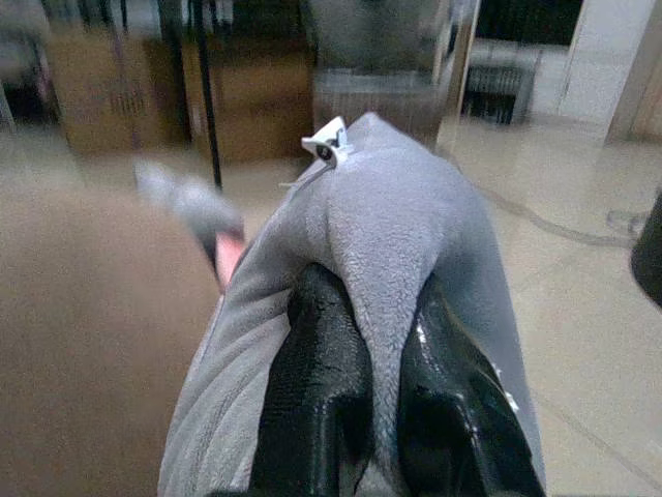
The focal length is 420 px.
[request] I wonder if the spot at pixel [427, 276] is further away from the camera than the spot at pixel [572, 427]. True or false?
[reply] false
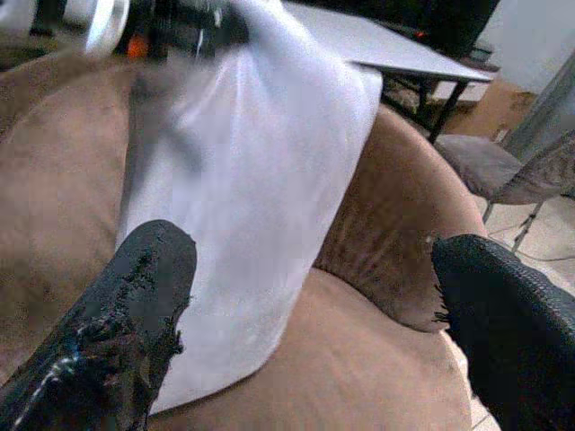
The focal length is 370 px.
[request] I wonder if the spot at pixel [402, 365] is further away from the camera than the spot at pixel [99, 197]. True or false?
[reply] true
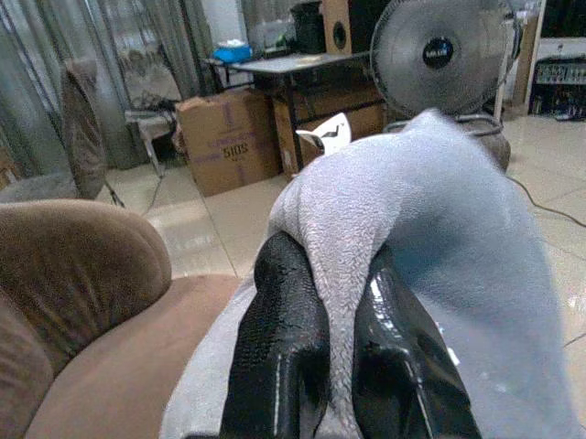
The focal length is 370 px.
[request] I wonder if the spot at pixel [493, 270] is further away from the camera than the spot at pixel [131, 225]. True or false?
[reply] false
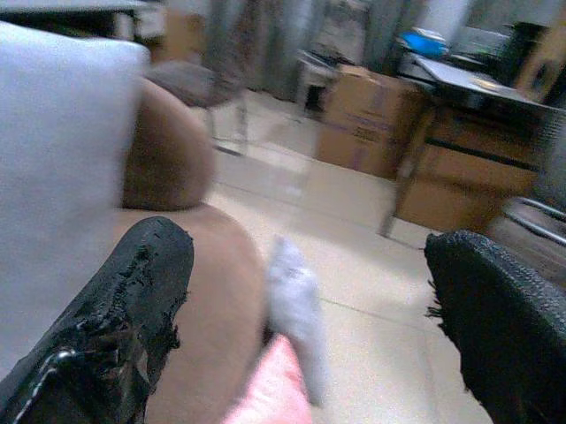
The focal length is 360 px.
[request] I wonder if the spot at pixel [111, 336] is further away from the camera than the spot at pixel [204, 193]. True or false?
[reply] false
